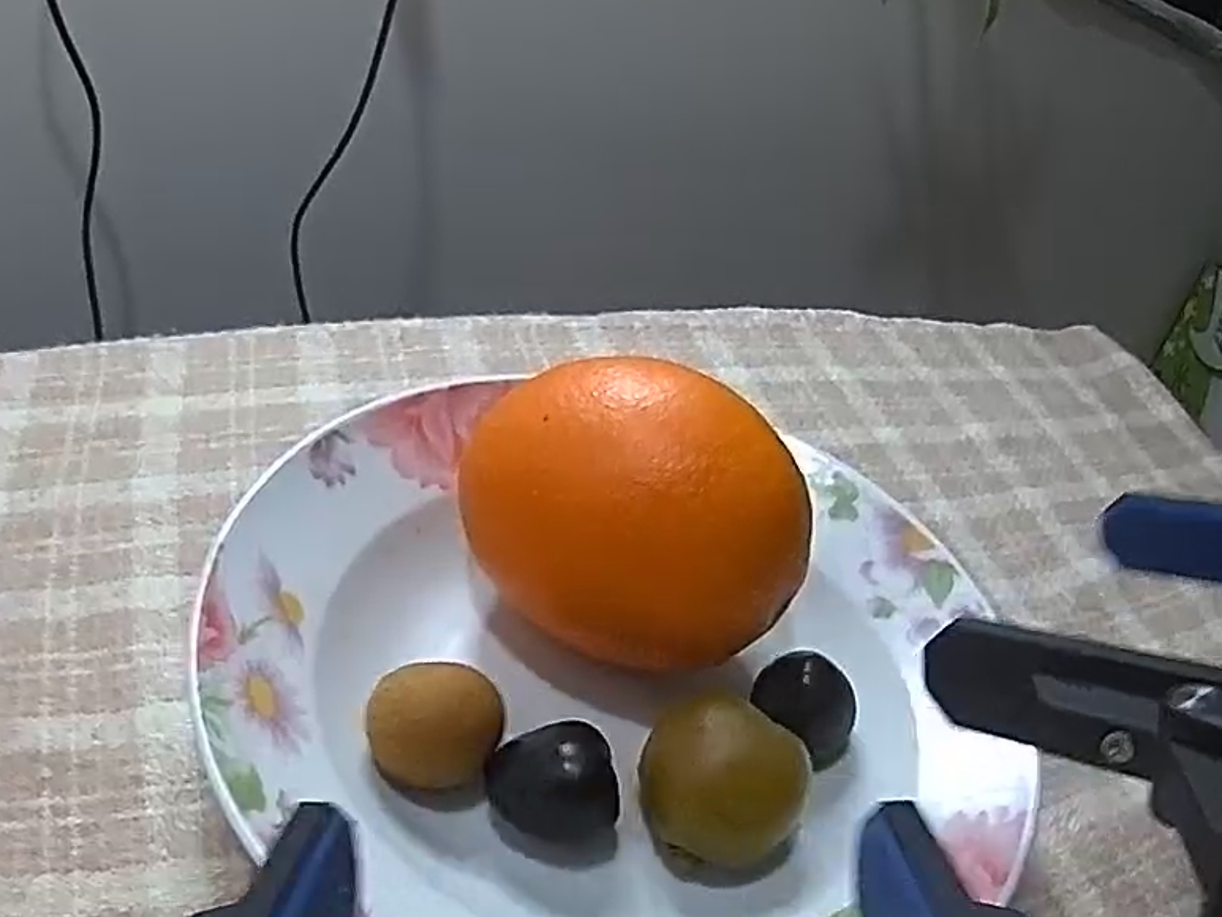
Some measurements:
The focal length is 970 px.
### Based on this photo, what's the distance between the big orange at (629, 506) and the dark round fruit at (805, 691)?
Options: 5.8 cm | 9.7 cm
5.8 cm

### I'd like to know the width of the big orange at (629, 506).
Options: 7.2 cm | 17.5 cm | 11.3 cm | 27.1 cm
7.2 cm

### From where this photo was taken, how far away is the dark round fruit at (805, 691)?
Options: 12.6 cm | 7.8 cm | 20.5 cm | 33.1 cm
20.5 cm

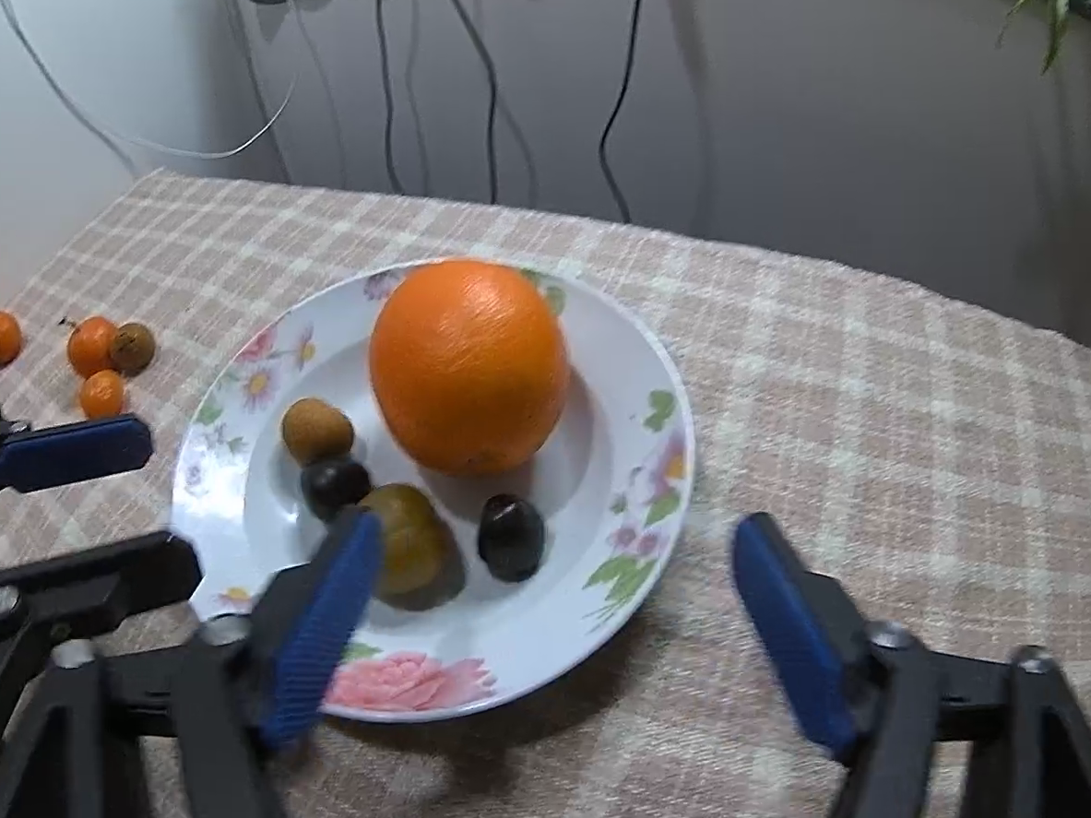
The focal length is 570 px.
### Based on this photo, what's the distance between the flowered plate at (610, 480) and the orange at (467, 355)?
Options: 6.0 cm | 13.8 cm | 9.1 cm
6.0 cm

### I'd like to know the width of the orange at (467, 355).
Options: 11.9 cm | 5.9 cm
5.9 cm

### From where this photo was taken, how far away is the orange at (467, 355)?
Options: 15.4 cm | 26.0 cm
15.4 cm

